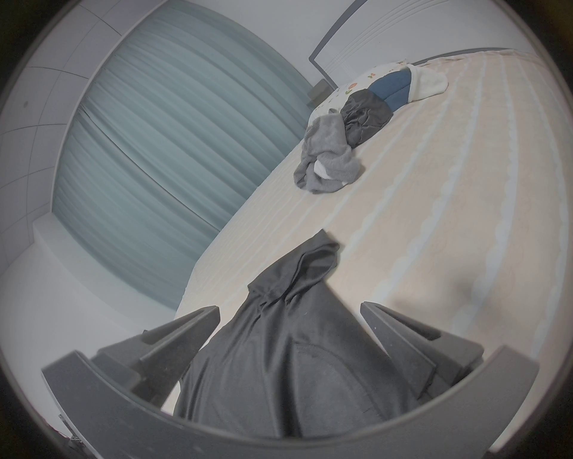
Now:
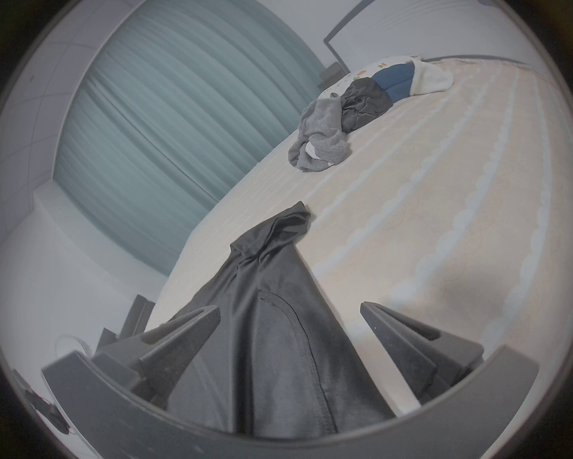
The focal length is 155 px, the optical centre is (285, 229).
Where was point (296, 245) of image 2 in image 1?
[328, 281]
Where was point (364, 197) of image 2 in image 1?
[397, 219]
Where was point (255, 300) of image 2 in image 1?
[290, 350]
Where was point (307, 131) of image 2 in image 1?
[313, 151]
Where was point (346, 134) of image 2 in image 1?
[352, 149]
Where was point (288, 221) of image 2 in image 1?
[315, 255]
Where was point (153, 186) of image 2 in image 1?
[153, 219]
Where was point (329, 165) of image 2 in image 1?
[344, 184]
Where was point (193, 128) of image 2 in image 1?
[189, 159]
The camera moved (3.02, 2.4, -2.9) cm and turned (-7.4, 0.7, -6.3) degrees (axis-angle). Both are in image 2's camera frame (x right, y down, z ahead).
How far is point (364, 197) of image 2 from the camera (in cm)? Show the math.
Match in image 1: (397, 219)
Lens distortion: too large to triangulate
Estimated depth ~ 19.2 cm
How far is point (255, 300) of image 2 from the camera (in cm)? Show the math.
Match in image 1: (290, 350)
Lens distortion: too large to triangulate
Estimated depth ~ 20.2 cm
